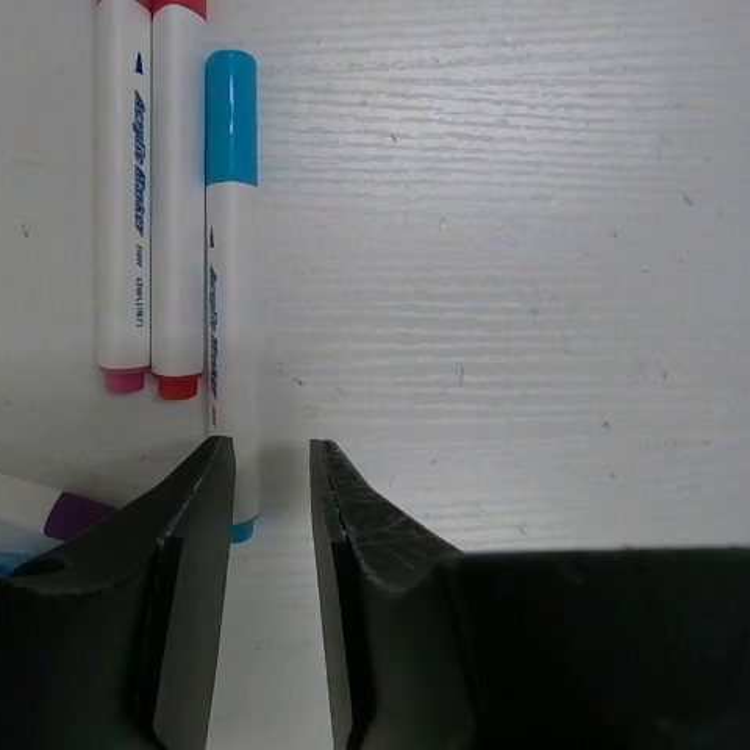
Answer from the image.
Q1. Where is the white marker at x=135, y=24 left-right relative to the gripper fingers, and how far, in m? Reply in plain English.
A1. The TCP must translate sideways to align with the white marker at x=135, y=24, by 0.031 meters to the left.

